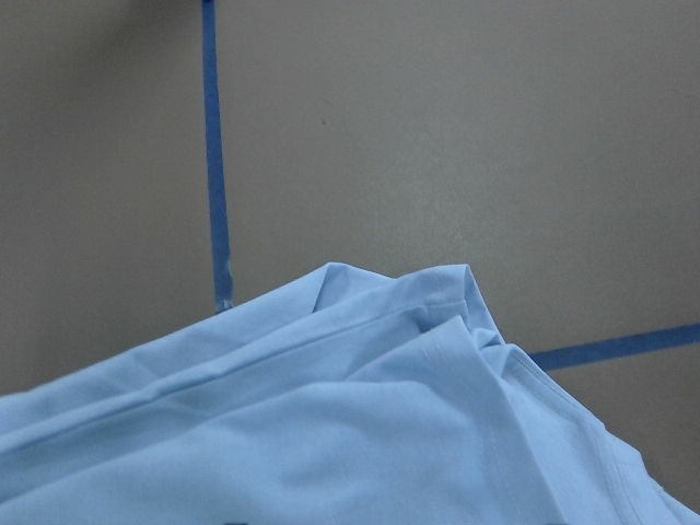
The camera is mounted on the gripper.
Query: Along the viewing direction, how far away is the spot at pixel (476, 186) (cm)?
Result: I'd estimate 31.1 cm.
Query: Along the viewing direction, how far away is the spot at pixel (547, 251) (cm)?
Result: I'd estimate 28.6 cm.
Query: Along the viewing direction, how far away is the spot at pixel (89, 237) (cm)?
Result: I'd estimate 29.5 cm.
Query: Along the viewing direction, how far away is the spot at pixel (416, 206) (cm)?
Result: I'd estimate 30.4 cm.
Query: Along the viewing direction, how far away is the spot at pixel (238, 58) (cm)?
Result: I'd estimate 37.7 cm.
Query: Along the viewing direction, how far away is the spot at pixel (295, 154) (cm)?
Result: I'd estimate 32.6 cm.
